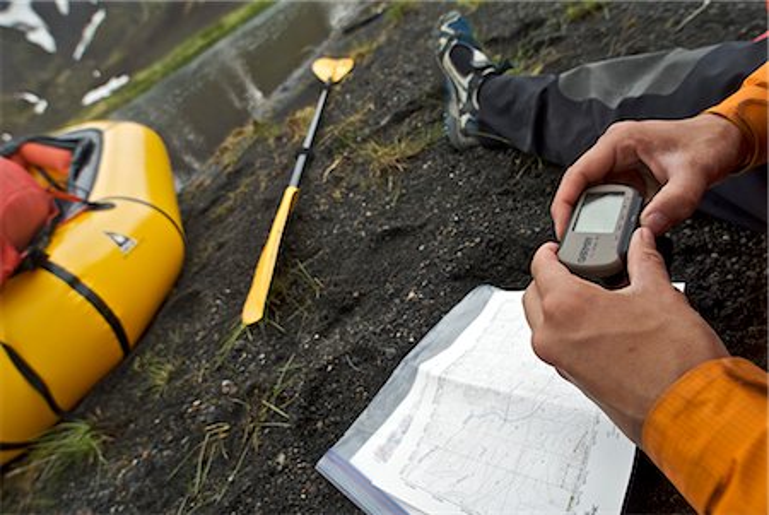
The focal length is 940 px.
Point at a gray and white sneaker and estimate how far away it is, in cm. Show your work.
Position in the image: (462, 79)
Endpoints: (455, 11), (467, 147)
Size in the image = √((467 - 455)² + (147 - 11)²) = 137 px
Real size ≈ 23.9 cm
Distance = focal length · real size / size in the image = 940 · 23.9 / 137 = 164.0 cm
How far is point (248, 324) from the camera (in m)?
1.54
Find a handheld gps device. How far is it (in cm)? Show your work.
Position in the image: (600, 233)
Endpoints: (585, 278), (619, 185)
Size in the image = √((619 - 585)² + (278 - 185)²) = 99 px
Real size ≈ 10.3 cm
Distance = focal length · real size / size in the image = 940 · 10.3 / 99 = 97.8 cm
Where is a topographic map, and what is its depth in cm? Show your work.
Position in the image: (498, 432)
Endpoints: (388, 418), (631, 449)
Size in the image = √((631 - 388)² + (449 - 418)²) = 245 px
Real size ≈ 29.4 cm
Distance = focal length · real size / size in the image = 940 · 29.4 / 245 = 112.8 cm
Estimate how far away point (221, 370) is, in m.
1.51
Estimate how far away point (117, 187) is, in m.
1.99
